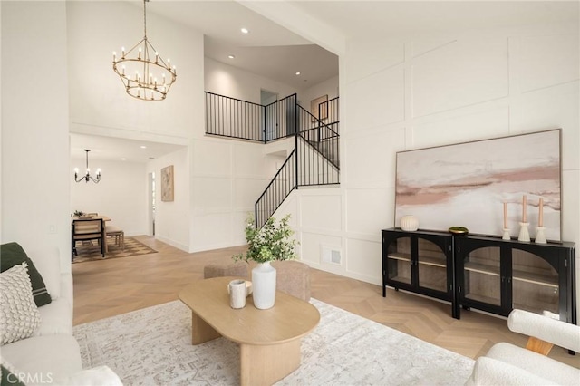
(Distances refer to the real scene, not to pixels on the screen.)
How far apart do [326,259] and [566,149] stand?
132 inches

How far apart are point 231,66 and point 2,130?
6550 mm

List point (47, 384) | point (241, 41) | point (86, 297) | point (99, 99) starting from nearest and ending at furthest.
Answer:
point (47, 384) < point (86, 297) < point (99, 99) < point (241, 41)

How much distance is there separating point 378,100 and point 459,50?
1.10 metres

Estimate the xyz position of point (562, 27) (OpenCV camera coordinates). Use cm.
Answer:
(255, -155, 256)

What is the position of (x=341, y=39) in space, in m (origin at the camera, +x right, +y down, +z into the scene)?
(0.81, -2.42, 4.31)

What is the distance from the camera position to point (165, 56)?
6.03 m

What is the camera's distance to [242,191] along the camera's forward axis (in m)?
7.42

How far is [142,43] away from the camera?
5.73 meters

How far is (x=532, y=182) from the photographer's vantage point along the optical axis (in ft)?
8.77

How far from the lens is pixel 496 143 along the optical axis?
9.59 ft

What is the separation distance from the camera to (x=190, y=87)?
638 cm

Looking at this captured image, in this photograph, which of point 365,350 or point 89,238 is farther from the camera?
point 89,238

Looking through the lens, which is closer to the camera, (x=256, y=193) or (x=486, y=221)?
(x=486, y=221)

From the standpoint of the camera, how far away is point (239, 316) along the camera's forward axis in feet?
6.40

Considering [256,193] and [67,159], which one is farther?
[256,193]

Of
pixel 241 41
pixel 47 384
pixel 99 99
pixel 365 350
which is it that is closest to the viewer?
pixel 47 384

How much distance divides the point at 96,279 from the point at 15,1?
12.7 feet

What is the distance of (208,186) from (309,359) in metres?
5.29

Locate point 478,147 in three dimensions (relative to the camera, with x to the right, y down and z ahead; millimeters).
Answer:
(2095, -510, 3047)

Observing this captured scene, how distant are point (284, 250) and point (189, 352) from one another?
120cm

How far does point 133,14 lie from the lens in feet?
18.4

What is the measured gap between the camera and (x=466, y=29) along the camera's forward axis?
3.14m
